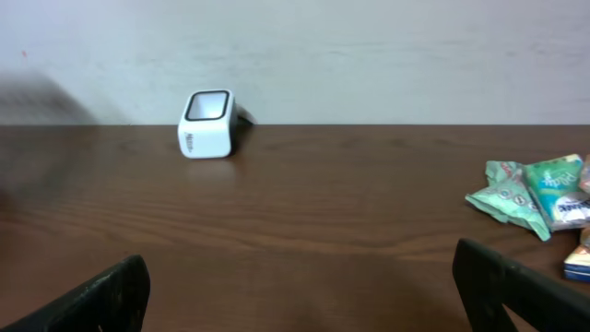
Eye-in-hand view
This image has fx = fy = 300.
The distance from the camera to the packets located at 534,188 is 33 cm.
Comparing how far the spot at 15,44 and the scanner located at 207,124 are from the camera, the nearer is the scanner located at 207,124.
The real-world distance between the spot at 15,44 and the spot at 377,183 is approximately 78 cm.
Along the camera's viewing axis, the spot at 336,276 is 30 cm out.
